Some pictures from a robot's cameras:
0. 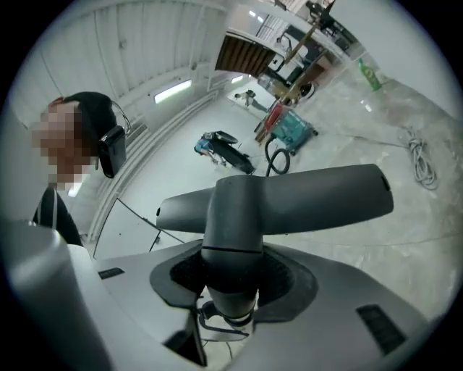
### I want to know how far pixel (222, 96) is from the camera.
3.78 meters

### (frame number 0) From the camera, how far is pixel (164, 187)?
2.51 meters

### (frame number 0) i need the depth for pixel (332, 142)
0.56 meters

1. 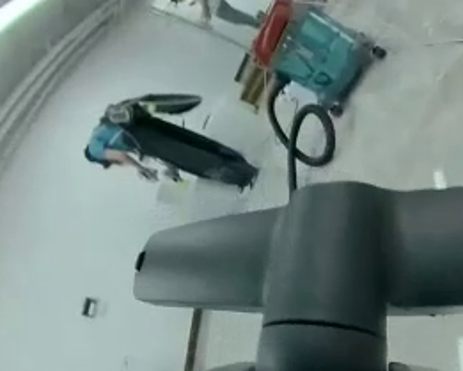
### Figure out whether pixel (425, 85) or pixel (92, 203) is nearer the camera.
pixel (425, 85)

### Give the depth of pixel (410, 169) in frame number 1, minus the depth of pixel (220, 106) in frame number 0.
-3.08 meters

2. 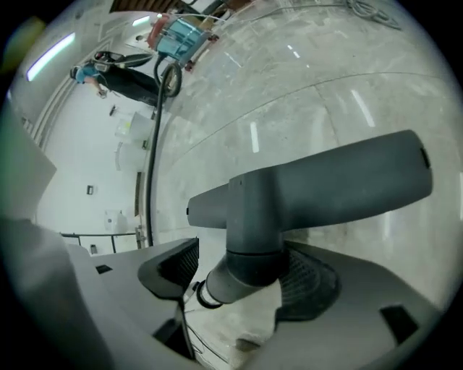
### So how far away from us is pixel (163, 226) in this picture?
0.36 meters

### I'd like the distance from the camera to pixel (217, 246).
0.16 meters

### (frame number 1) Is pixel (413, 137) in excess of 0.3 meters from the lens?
yep

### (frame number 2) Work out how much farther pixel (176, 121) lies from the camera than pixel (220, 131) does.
0.22 meters

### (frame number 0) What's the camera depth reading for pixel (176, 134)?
2.88 meters

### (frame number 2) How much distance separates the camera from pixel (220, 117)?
0.18 meters

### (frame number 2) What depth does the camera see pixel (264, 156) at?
0.12 meters

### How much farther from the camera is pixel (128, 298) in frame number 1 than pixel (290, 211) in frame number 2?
2.42 meters

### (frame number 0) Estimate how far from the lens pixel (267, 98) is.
4.05 meters

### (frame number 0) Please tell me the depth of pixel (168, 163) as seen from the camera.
2.66 meters

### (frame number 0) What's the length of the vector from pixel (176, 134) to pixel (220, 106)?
2.06 meters

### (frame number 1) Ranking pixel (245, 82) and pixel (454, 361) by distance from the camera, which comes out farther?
pixel (245, 82)

